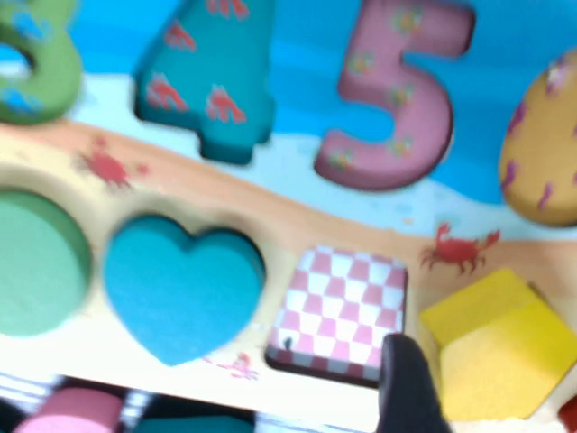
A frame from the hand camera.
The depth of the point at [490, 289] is 12 centimeters.
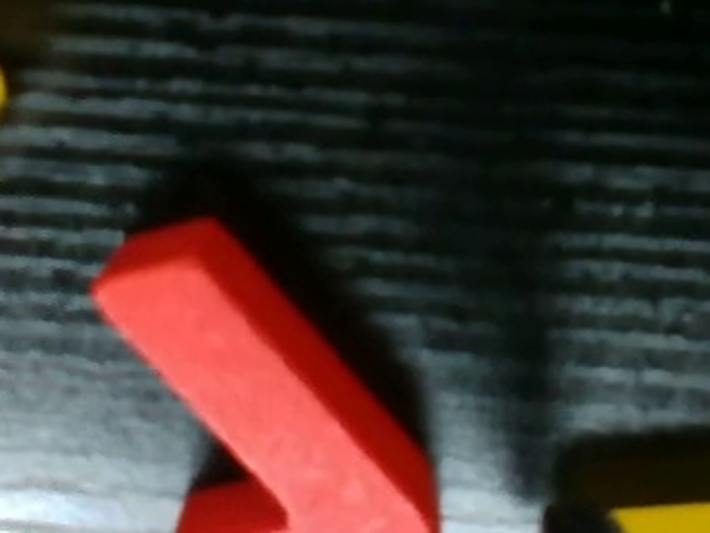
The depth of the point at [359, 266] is 13 centimeters.
